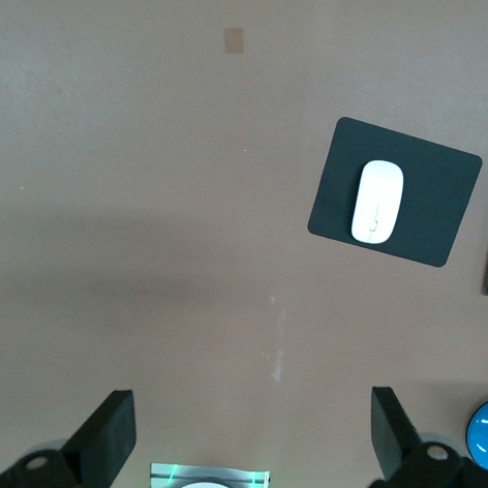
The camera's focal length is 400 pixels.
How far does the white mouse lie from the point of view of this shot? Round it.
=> 21 inches
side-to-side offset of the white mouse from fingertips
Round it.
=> Right 6 inches
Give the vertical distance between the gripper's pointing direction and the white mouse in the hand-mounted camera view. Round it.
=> Up 4 inches
